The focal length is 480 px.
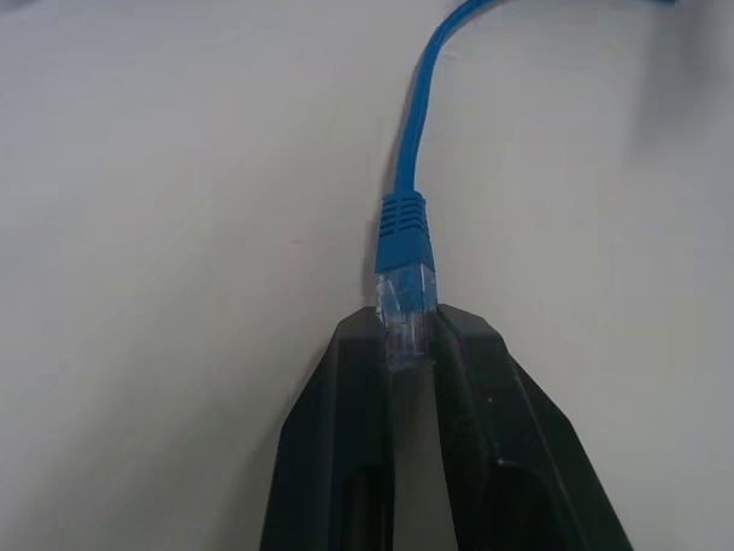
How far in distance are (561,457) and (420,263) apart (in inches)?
1.78

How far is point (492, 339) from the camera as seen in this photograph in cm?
7.6

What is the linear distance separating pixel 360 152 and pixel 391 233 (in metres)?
0.038

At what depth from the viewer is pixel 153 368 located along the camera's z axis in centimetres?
10.1

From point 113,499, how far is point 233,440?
24mm

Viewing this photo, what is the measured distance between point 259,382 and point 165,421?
20 millimetres

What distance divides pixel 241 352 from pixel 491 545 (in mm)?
63

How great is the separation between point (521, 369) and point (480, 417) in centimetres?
1.4

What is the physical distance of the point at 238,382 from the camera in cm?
10.1

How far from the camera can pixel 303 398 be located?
0.071 meters

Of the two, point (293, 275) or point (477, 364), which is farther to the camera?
point (293, 275)

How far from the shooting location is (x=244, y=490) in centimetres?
9.0

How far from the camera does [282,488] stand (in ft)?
0.202

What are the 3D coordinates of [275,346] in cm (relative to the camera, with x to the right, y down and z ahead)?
(-2.0, 1.6, 10.5)

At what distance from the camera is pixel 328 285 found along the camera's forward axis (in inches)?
4.45

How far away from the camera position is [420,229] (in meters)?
0.101

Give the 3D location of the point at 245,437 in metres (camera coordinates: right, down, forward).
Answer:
(-0.025, 0.033, 0.096)

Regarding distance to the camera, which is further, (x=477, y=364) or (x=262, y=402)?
(x=262, y=402)

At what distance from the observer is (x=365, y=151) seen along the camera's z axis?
13.1cm

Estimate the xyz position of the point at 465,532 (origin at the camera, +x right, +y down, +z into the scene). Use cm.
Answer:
(1.4, 3.8, 6.9)
